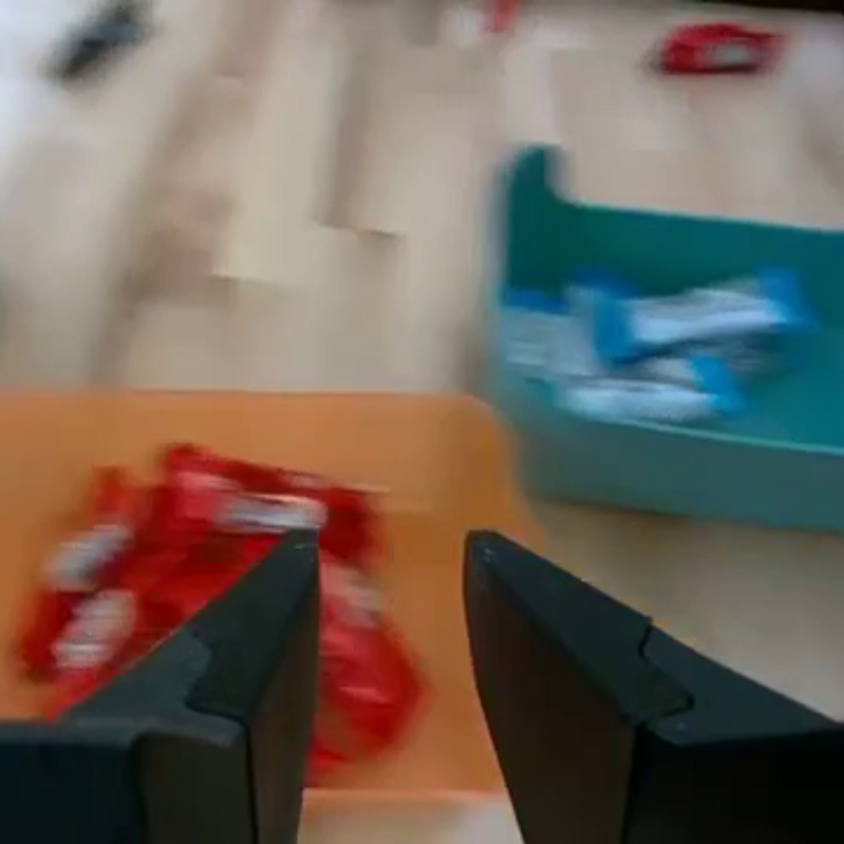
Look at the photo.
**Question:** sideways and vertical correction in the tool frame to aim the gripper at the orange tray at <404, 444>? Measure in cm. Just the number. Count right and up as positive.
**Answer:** (1.7, -4.3)

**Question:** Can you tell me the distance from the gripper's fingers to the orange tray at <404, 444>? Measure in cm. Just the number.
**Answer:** 16.5

